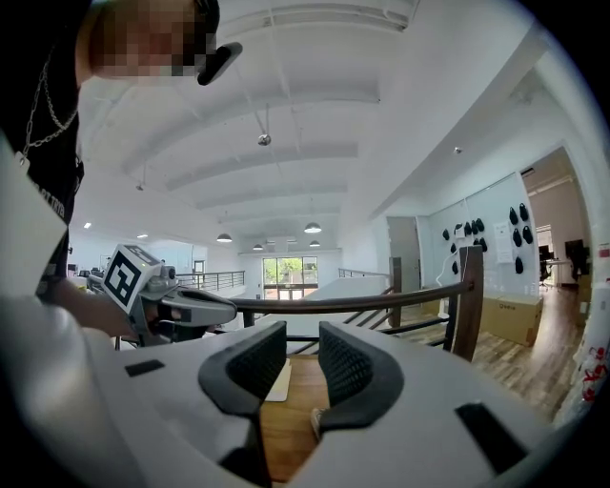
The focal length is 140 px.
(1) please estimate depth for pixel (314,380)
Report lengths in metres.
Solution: It's 0.48 m away.
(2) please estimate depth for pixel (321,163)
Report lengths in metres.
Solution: It's 3.17 m away.
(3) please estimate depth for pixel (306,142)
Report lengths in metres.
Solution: It's 2.56 m away.
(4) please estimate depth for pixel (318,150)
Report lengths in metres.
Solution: It's 2.82 m away.
